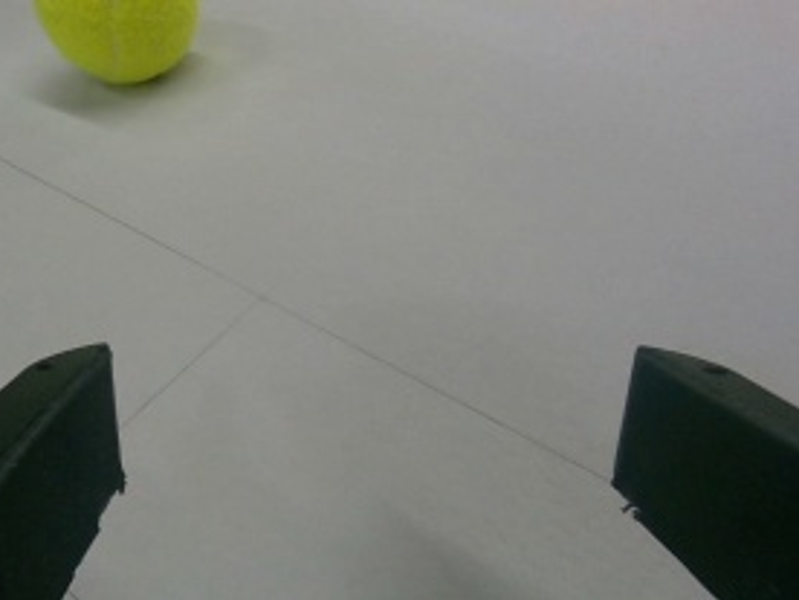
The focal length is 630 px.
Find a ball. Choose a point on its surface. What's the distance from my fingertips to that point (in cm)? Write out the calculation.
Where the fingertips would meet: pixel (358, 384), depth ≈ 11.2 cm
Ball: pixel (120, 33), depth ≈ 24.5 cm
Ahead = object depth - fingertip depth = 24.5 - 11.2 = 13.3 cm
Right of the fingertips ≈ -8.3 cm
Down from the fingertips ≈ -12.9 cm
Total distance = sqrt(ahead^2 + right^2 + down^2) = sqrt(13.3^2 + (-8.3)^2 + (-12.9)^2) = 20.3 cm
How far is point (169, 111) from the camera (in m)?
0.266
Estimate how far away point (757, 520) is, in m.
0.063
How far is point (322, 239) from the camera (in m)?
0.207
